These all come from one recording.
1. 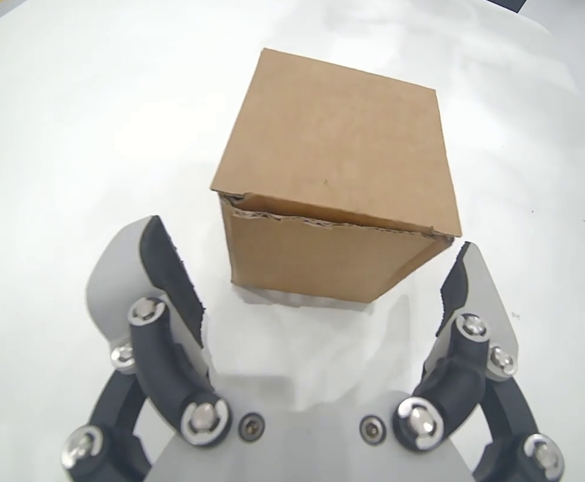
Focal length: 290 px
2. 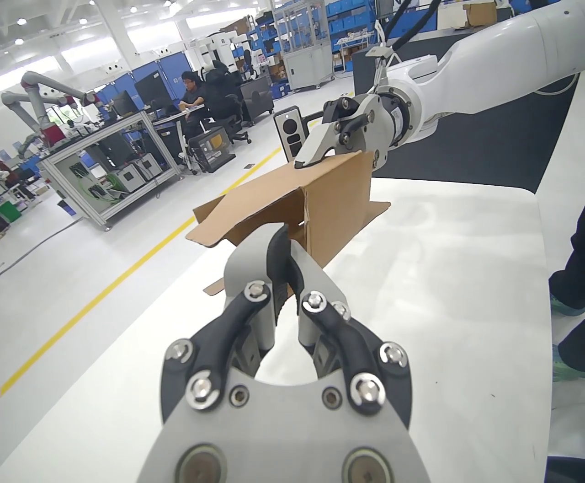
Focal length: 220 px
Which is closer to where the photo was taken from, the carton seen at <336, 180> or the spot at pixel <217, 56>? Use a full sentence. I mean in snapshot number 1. Between the carton seen at <336, 180> and the spot at pixel <217, 56>, the lens is nearest to the carton seen at <336, 180>.
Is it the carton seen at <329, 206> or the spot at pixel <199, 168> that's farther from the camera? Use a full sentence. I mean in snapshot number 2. Measured from the camera, the farther of the carton seen at <329, 206> and the spot at pixel <199, 168> is the spot at pixel <199, 168>.
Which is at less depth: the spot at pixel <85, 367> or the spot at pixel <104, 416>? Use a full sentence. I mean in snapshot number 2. For the spot at pixel <85, 367> versus the spot at pixel <104, 416>, closer to the camera is the spot at pixel <104, 416>.
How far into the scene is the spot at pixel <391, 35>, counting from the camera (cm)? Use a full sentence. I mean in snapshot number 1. The camera is separated from the spot at pixel <391, 35> by 29.3cm.
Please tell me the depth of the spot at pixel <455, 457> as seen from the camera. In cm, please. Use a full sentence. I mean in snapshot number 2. The picture puts the spot at pixel <455, 457> at a depth of 18.0cm.
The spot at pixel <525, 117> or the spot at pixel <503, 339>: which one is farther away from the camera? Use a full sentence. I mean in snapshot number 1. Of the spot at pixel <525, 117> and the spot at pixel <503, 339>, the one sitting further away is the spot at pixel <525, 117>.
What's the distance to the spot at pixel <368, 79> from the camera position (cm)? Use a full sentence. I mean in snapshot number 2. The camera is separated from the spot at pixel <368, 79> by 85.2cm.
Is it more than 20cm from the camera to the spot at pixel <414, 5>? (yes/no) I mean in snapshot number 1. yes
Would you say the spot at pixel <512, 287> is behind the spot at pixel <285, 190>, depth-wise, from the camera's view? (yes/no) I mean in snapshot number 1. yes
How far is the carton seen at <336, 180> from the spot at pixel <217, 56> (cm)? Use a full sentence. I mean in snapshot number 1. The 3D distance between the carton seen at <336, 180> and the spot at pixel <217, 56> comes to 21.9cm.
